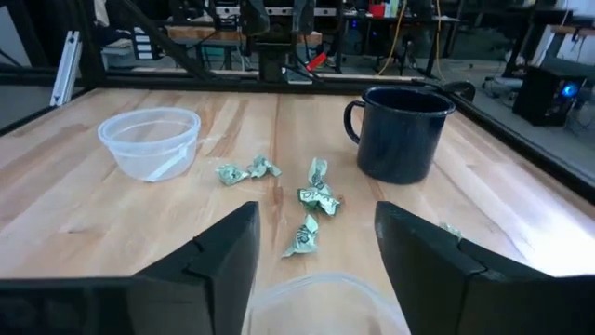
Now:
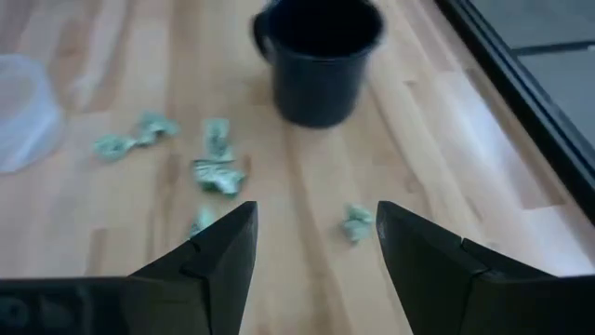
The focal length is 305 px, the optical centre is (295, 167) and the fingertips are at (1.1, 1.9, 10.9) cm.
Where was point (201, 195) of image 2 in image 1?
[305, 212]
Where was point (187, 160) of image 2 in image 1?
[290, 191]
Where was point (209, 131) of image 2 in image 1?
[312, 170]
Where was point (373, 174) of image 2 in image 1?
[454, 217]
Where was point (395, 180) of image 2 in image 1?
[476, 222]
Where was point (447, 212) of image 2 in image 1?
[534, 250]
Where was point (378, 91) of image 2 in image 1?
[445, 169]
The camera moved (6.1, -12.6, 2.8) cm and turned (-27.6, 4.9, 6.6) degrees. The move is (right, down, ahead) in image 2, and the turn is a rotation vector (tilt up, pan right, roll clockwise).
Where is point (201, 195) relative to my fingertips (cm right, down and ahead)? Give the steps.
Match in image 1: (305, 212)
Lens distortion: small
With the camera's turn undone = (305, 212) rotated by (27.6, -4.9, -6.6) degrees = (275, 61)
Disparity in y = 61 - 195 = -134 px
Pixels from centre = 61 - 167 = -106 px
Depth = (focal length · move down - pixels from centre · move ahead) / disparity = (305 · (-12.6) - (-106) · 2.8) / (-134) = (-3843 - (-296.8)) / (-134) = -3546.2 / (-134) = 26.5 cm
Right of the camera = (x - centre x) · depth / focal length = (201 - 295) · 26.5 / 305 = -8.2 cm
Down from the camera = (y - centre y) · depth / focal length = (195 - 167) · 26.5 / 305 = 2.4 cm
Offset = (right, down, depth) - fingertips = (-8.2, 2.4, 26.5) - (1.1, 1.9, 10.9) = (-9.3, 0.5, 15.6) cm
Between the fingers? no
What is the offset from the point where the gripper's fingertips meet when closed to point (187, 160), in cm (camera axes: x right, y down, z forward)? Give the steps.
Match in image 1: (290, 191)
Lens distortion: small
With the camera's turn undone = (290, 191) rotated by (27.6, -4.9, -6.6) degrees = (256, 39)
Disparity in y = 39 - 160 = -121 px
Pixels from centre = 39 - 167 = -128 px
Depth = (focal length · move down - pixels from centre · move ahead) / disparity = (305 · (-12.6) - (-128) · 2.8) / (-121) = (-3843 - (-358.4)) / (-121) = -3484.6 / (-121) = 28.8 cm
Right of the camera = (x - centre x) · depth / focal length = (187 - 295) · 28.8 / 305 = -10.2 cm
Down from the camera = (y - centre y) · depth / focal length = (160 - 167) · 28.8 / 305 = -0.7 cm
Offset = (right, down, depth) - fingertips = (-10.2, -0.7, 28.8) - (1.1, 1.9, 10.9) = (-11.3, -2.6, 17.9) cm
Between the fingers? no
